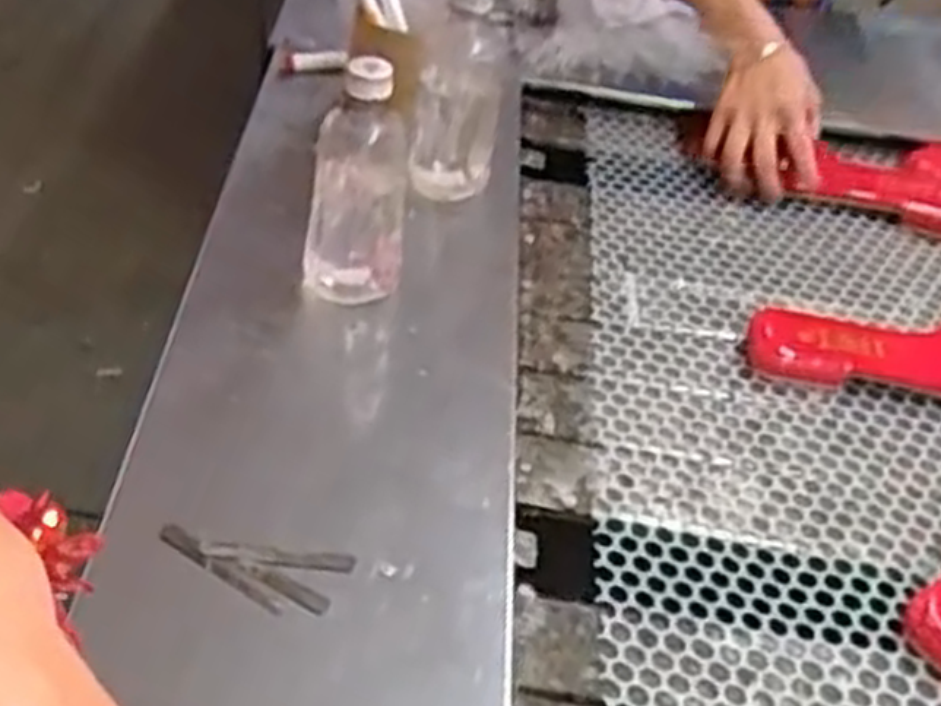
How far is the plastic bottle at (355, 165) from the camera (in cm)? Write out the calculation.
Endpoints: (374, 55), (344, 305)
True size: about 17.3 cm
Size in the image = sqrt((374 - 344)^2 + (305 - 55)^2) = 252 px
Focal length: about 1160 px
Depth = focal length * true size / size in the image = 1160 * 17.3 / 252 = 79.6 cm
